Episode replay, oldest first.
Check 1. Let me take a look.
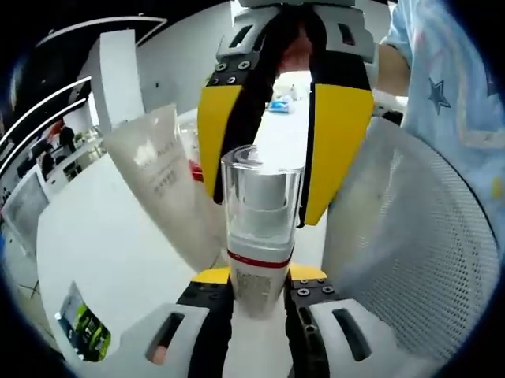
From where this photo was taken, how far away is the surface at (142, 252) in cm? 20.5 cm
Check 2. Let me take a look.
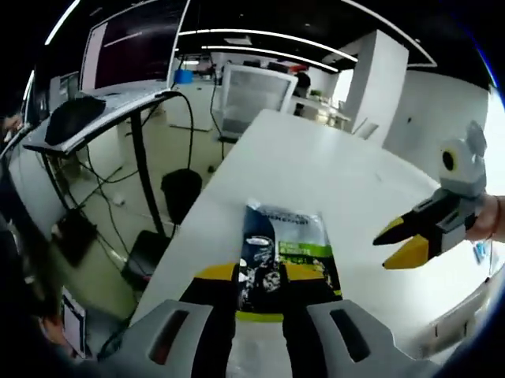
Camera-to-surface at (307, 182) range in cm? 31.6 cm
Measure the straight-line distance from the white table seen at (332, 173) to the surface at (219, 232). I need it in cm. 30.0 cm
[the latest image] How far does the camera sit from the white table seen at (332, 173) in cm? 36.9 cm
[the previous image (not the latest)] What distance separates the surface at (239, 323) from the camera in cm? 13.3 cm
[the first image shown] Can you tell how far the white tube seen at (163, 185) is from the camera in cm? 9.5 cm
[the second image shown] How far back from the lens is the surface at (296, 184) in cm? 30.2 cm
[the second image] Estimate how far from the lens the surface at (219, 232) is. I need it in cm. 19.1 cm
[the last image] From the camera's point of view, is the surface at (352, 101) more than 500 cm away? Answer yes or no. no
